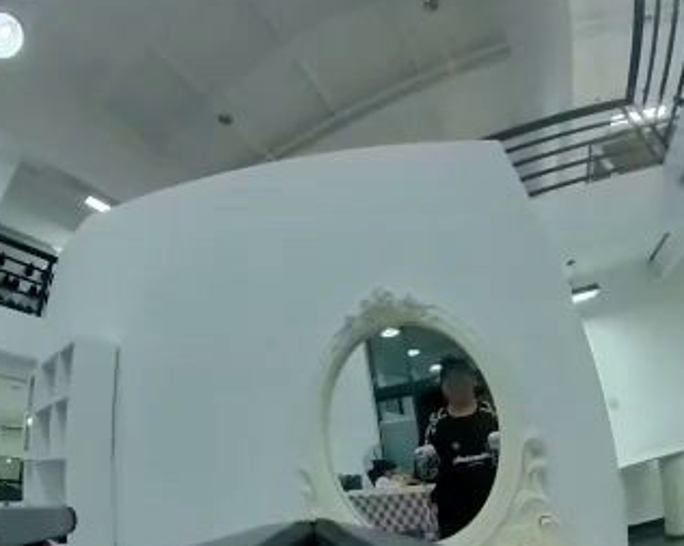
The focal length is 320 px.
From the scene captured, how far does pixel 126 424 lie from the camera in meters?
1.278

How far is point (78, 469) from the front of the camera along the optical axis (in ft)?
3.476

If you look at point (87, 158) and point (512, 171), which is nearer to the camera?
point (512, 171)

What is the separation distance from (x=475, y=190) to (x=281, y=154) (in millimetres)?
5051

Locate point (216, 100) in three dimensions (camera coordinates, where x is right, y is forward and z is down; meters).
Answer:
(-1.779, 4.658, -2.645)

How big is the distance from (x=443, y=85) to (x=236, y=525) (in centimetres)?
571.4

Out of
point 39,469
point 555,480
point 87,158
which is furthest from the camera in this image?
point 87,158

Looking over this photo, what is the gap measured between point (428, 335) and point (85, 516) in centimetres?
169.9

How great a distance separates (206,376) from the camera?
3.667 feet

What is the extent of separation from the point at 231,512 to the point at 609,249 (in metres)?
3.643

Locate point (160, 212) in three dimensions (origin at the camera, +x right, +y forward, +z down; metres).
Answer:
(-1.092, 1.886, -0.415)

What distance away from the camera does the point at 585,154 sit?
8.589 ft

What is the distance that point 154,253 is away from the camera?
1.714 m

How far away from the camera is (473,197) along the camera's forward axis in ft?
3.125

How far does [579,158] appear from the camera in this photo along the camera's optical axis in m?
2.621

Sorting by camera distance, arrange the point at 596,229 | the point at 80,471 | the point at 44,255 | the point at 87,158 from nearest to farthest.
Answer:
the point at 80,471
the point at 596,229
the point at 44,255
the point at 87,158

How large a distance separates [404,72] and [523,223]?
15.427ft

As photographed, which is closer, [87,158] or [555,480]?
[555,480]

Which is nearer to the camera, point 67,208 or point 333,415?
point 333,415

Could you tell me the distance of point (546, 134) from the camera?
2812mm

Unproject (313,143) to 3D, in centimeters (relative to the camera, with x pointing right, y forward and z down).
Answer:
(-43.3, 540.2, -212.3)

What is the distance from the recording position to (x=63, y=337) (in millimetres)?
2068

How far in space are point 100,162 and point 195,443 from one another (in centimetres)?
536.6
